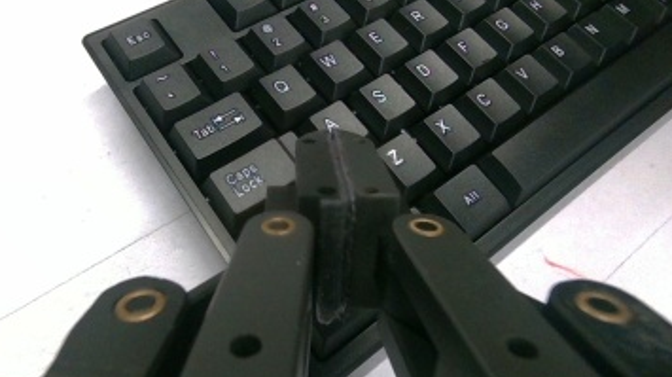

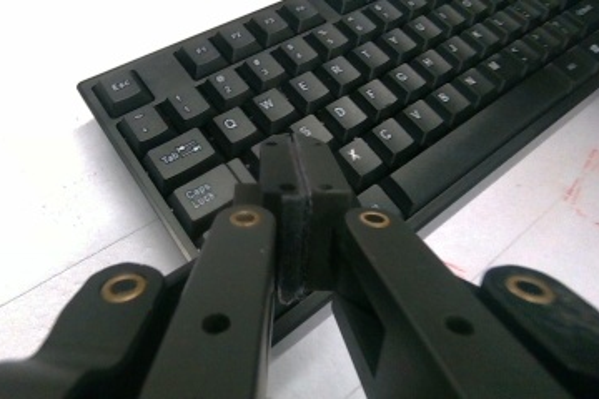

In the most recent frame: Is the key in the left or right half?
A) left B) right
A

